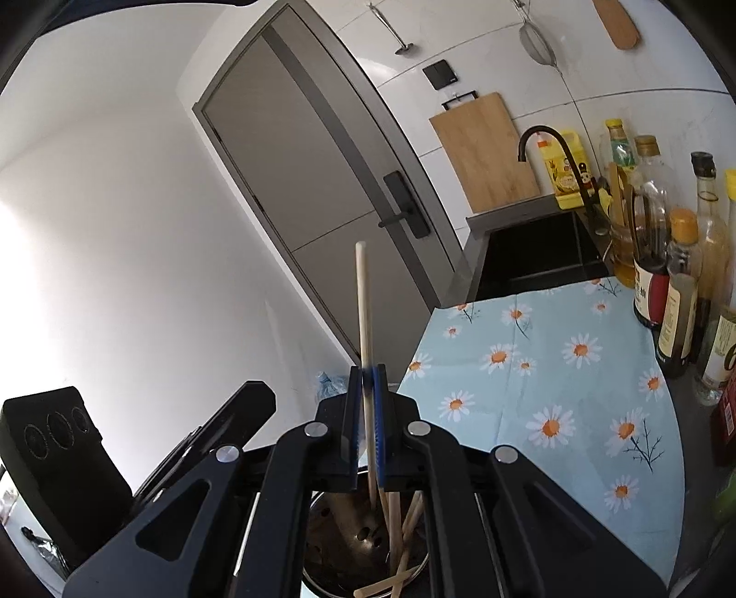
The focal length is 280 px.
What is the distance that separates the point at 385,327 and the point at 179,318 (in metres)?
1.06

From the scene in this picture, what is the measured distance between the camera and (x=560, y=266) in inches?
30.55

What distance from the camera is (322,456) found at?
0.07 m

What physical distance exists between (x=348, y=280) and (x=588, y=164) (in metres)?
1.20

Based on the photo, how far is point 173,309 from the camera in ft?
3.53

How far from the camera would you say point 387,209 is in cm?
110.2

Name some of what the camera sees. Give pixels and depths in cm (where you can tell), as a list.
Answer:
- metal holder [340,533]
- daisy-cloth worktop [552,368]: 33.0 cm
- sharper chopstick [363,322]

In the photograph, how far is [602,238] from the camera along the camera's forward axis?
47.2 centimetres

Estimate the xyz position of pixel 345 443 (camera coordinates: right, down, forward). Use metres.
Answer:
(-0.006, 0.041, 0.077)

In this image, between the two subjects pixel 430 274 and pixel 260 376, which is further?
pixel 260 376

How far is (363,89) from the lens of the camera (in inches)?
31.75

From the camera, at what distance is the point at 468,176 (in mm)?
834

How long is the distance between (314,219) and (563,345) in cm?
119.5

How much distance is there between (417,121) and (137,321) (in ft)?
4.49

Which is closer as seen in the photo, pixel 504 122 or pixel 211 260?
pixel 504 122

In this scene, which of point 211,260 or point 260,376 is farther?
point 260,376

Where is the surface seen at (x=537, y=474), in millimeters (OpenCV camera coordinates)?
(46, 45, 54)

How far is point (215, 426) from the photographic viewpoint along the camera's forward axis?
0.351 feet
